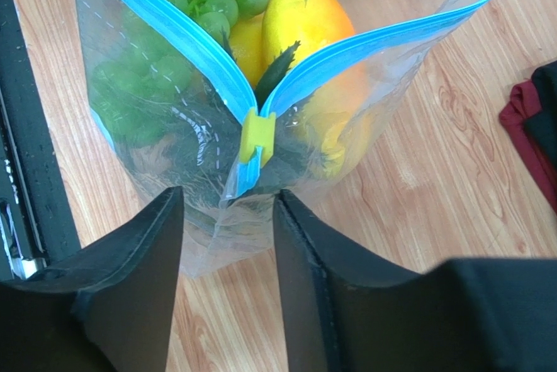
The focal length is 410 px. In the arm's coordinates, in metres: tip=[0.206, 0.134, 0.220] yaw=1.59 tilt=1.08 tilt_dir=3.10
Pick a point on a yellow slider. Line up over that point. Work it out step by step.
Yellow slider: at (257, 135)
Where the gripper would land: (205, 218)
Offset right in the picture ≈ 0.006 m
Offset up in the picture ≈ 0.016 m
Picture right, in the arm's axes = (cos(yaw), sin(yaw)) = (cos(1.59), sin(1.59)) = (-0.019, 1.000)
Picture up, in the arm's axes = (-sin(yaw), cos(yaw)) = (-1.000, -0.019)
Move = offset right * picture right + offset up * picture up = 0.006 * (-0.019, 1.000) + 0.016 * (-1.000, -0.019) = (-0.016, 0.006) m
Goal = tip + move = (0.206, 0.134) + (-0.016, 0.006) = (0.190, 0.140) m
Length of the move = sqrt((-0.016)^2 + 0.006^2) = 0.017 m
Lined up to begin with (within 0.02 m)? 0.017 < 0.02, so yes
